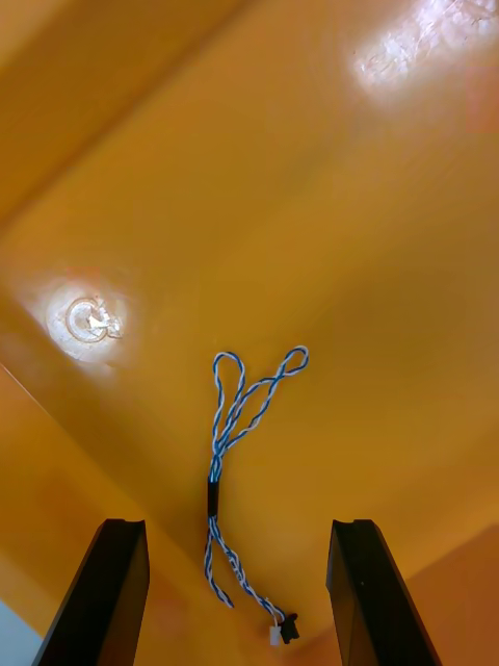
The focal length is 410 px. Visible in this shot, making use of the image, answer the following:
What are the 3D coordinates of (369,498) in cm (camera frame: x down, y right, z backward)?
(8.5, 6.6, -20.8)

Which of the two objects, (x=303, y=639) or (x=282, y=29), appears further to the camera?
(x=303, y=639)

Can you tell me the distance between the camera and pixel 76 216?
7.00 inches

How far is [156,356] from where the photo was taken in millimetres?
191

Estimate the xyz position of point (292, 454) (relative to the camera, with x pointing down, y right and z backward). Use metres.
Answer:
(0.060, 0.026, -0.202)

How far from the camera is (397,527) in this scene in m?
0.212

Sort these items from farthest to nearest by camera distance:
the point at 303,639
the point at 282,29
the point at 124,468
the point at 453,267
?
the point at 303,639 > the point at 124,468 > the point at 453,267 > the point at 282,29

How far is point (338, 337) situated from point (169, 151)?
11.0 cm

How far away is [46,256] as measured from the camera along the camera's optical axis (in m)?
0.181

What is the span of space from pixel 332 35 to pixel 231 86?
0.147 feet

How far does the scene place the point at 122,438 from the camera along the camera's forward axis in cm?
20.0

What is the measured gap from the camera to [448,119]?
0.558ft

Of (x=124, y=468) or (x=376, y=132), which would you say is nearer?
(x=376, y=132)

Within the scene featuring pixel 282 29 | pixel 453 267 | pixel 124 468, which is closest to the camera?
pixel 282 29

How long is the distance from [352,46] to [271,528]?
224 mm

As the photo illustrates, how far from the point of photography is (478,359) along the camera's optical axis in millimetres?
192

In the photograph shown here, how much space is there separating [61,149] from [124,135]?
0.026 metres

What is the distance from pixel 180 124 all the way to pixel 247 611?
246 mm

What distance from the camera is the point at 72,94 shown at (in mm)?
142

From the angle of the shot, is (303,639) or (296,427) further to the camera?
(303,639)

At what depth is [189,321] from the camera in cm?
18.8

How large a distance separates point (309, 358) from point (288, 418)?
0.032 meters

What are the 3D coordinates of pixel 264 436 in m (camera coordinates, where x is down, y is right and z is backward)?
(0.051, 0.012, -0.200)
